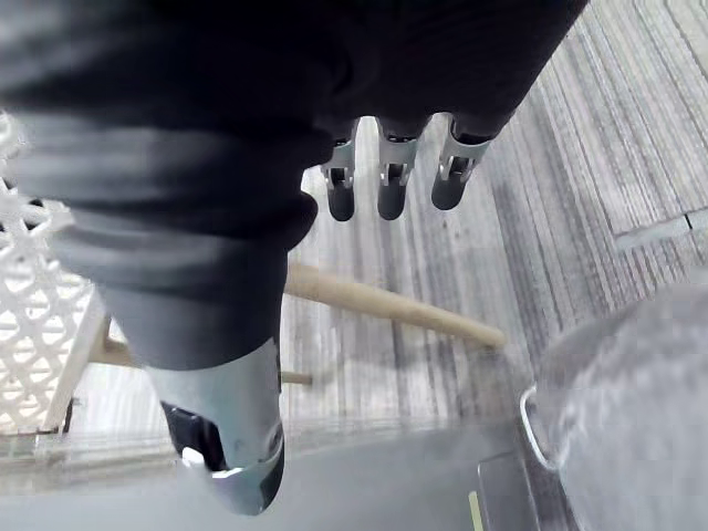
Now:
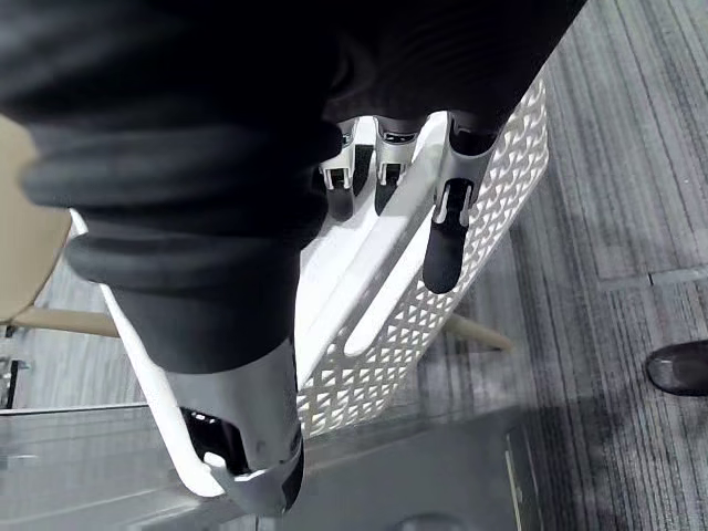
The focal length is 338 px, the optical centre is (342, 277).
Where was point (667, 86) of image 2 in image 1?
out of view
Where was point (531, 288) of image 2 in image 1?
[523, 261]
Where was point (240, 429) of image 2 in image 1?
on the gripper
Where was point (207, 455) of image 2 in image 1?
on the gripper
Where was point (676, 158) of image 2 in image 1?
[699, 52]
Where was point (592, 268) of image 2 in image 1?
[602, 221]
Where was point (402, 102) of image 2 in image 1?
on the gripper
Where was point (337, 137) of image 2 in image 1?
on the gripper
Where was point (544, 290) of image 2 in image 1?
[541, 261]
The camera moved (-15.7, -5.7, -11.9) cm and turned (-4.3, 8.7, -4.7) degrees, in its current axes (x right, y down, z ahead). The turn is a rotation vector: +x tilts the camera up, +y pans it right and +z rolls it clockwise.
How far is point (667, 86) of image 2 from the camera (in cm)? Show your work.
In image 1: out of view, so can't triangulate
Estimated depth ≈ 51.5 cm
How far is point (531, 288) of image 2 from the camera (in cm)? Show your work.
In image 1: (523, 261)
Lens distortion: small
Corrected for the turn = (523, 261) rotated by (4.3, -8.7, 4.7) degrees = (464, 249)
Disparity in x = 464 − 531 = -67 px
Pixels from centre = 464 − 342 = 122 px
Depth = (focal length × move right − pixels from centre × move ahead) / disparity = (338 × (-15.7) − 122 × (-11.9)) / (-67) = (-5306.6 − (-1451.8)) / (-67) = -3854.8 / (-67) = 57.5 cm
